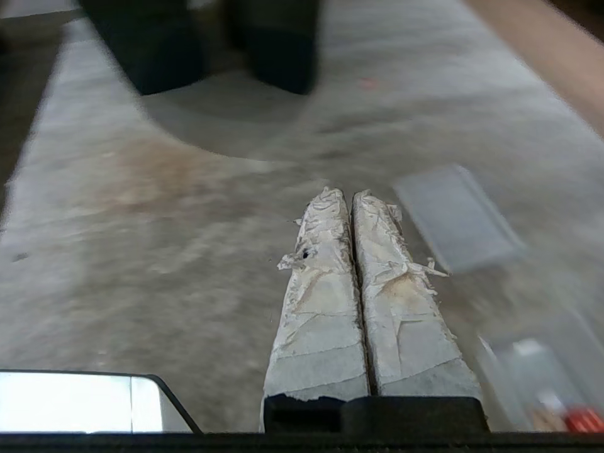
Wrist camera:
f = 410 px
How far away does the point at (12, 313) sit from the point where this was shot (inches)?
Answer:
32.9
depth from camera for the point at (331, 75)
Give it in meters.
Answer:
1.286
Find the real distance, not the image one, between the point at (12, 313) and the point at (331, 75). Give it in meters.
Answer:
1.051
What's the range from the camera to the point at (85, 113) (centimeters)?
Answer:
124.4
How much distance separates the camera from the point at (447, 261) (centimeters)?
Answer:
83.0
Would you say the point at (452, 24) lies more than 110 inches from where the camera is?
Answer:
No
